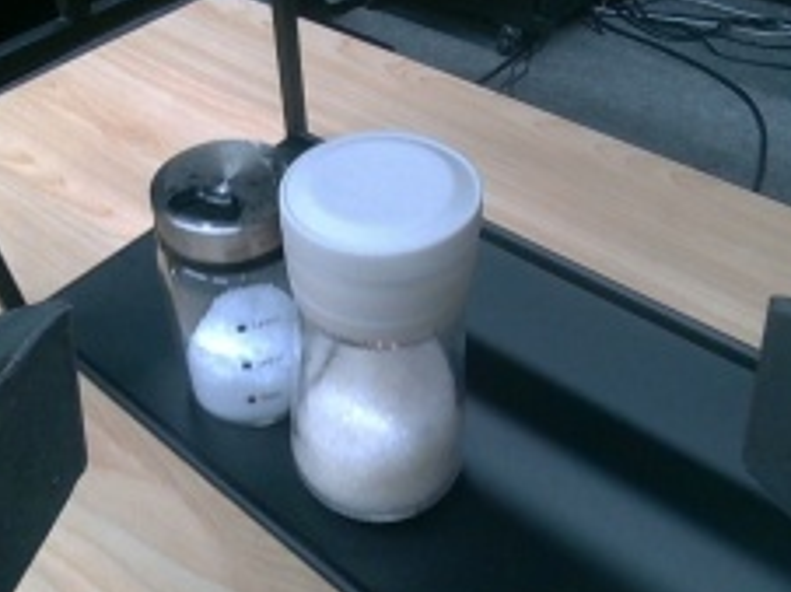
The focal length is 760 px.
* **the wide white lid real width:** 5.2 centimeters
* **nearer item, the shaker @ (x=211, y=190) vs the wide white lid:** the wide white lid
